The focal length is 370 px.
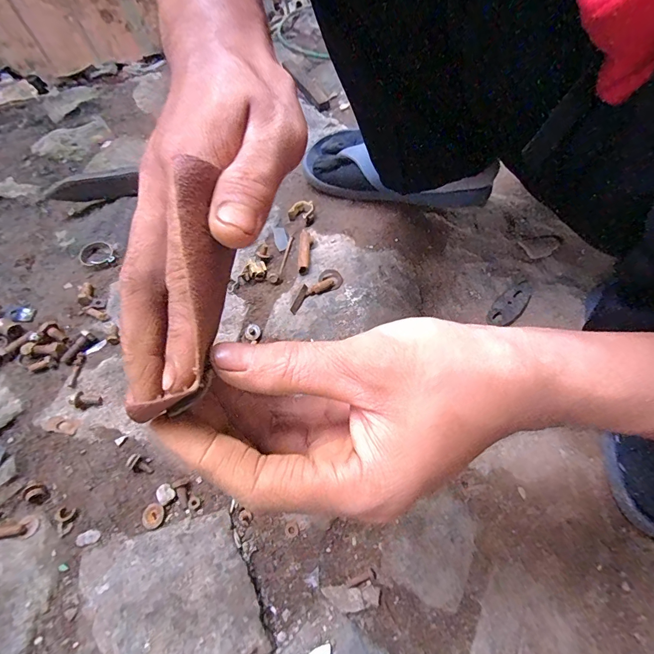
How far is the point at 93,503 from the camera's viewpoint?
0.324 m

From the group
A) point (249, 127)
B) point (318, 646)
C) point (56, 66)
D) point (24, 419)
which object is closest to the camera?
point (249, 127)

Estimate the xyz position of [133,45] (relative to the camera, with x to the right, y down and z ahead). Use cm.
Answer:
(-41.0, -59.8, 80.1)

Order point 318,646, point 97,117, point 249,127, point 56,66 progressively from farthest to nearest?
1. point 56,66
2. point 97,117
3. point 318,646
4. point 249,127

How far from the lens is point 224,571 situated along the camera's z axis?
28.8cm

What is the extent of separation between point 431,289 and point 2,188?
60.1cm

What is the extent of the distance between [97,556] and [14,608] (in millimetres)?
60

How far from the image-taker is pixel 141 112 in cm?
63.7

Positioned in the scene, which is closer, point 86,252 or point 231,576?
point 231,576

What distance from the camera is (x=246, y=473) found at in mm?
125

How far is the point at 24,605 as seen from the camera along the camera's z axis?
28.3 cm

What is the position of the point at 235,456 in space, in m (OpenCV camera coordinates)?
(-0.031, 0.044, 0.128)

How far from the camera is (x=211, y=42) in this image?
0.159 metres

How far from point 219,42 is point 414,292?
32.8 centimetres

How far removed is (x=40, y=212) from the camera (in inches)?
20.06

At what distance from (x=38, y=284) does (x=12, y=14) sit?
0.579m

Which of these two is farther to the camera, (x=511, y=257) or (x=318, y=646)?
(x=511, y=257)

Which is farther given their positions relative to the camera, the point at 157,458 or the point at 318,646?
the point at 157,458

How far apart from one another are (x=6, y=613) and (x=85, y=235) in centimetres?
38.7

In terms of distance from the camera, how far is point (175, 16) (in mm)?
168

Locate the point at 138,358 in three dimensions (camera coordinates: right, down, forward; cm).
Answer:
(-7.0, 1.2, 14.0)

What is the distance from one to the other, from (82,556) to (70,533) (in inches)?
0.88

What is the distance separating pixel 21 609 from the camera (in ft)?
0.924
